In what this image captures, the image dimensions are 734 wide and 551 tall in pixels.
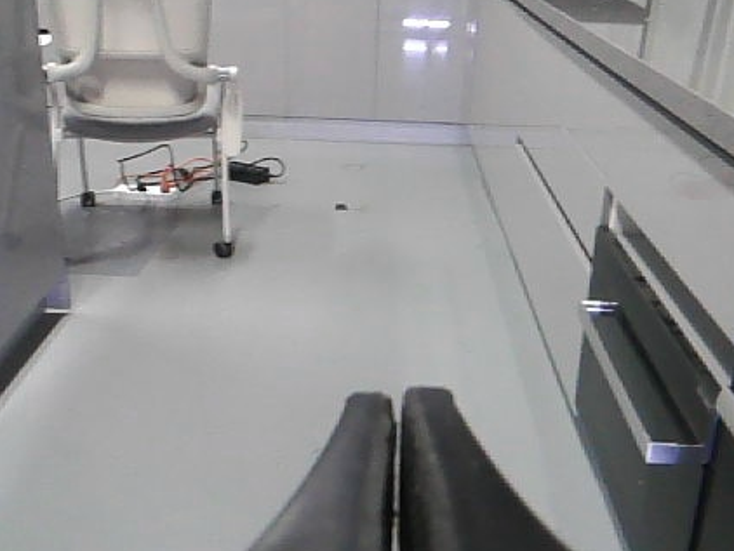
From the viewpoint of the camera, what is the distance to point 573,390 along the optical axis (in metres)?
1.802

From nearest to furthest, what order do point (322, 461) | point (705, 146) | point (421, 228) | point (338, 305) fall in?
point (322, 461)
point (705, 146)
point (338, 305)
point (421, 228)

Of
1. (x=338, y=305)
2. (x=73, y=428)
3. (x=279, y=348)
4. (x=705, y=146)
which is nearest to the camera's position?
(x=705, y=146)

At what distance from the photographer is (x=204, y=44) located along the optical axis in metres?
2.456

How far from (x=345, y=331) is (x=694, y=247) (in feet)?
4.217

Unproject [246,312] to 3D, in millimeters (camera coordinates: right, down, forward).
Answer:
(-319, 96, 2287)

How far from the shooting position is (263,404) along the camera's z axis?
1871mm

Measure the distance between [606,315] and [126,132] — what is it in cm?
160.8

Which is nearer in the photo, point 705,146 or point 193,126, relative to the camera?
point 705,146

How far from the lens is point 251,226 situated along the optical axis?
9.481 feet

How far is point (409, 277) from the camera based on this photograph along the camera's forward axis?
252.9cm

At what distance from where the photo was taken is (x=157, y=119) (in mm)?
2473

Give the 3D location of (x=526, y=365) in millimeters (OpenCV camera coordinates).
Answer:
(381, 217, 2058)

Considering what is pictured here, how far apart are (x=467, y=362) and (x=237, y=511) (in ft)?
2.382

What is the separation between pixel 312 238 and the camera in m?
2.799

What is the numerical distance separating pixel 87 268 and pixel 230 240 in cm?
41.9

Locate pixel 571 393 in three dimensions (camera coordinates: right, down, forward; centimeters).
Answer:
(43.4, 25.2, 182.6)

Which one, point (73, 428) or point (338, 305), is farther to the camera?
point (338, 305)

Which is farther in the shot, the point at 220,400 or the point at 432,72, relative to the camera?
the point at 432,72

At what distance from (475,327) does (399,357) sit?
0.262 metres

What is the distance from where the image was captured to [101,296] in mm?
2357

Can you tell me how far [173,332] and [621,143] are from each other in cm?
125.1

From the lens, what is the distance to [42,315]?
2152mm
